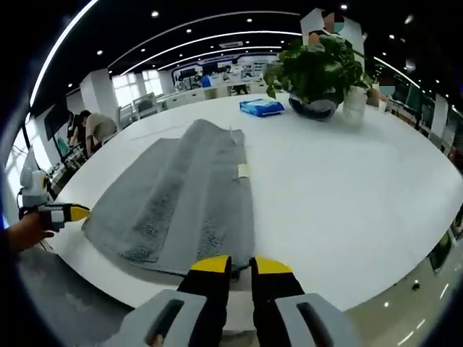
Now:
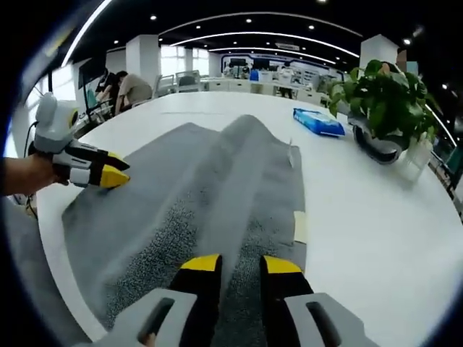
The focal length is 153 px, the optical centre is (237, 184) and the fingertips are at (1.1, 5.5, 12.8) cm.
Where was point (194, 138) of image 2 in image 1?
[158, 155]
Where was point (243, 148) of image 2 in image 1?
[197, 149]
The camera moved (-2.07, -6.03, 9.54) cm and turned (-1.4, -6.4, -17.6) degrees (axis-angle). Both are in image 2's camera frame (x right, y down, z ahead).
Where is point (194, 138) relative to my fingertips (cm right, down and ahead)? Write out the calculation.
In image 1: (158, 155)
Lens distortion: too large to triangulate
Depth by eye ~ 27.8 cm
Right of the camera ~ -8.2 cm
Down from the camera ~ -9.0 cm
From the fingertips = (right, down, depth) - fingertips = (-8.2, -9.0, 27.8) - (1.1, 5.5, 12.8) = (-9.3, -14.5, 15.0) cm
Between the fingers? no
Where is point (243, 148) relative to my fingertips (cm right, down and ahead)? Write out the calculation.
In image 1: (197, 149)
Lens distortion: too large to triangulate
Depth by eye ~ 23.3 cm
Right of the camera = (x - centre x) * depth / focal length = (243 - 237) * 23.3 / 153 = 0.9 cm
Down from the camera = (y - centre y) * depth / focal length = (148 - 184) * 23.3 / 153 = -5.5 cm
From the fingertips = (right, down, depth) - fingertips = (0.9, -5.5, 23.3) - (1.1, 5.5, 12.8) = (-0.2, -11.0, 10.5) cm
Between the fingers? no
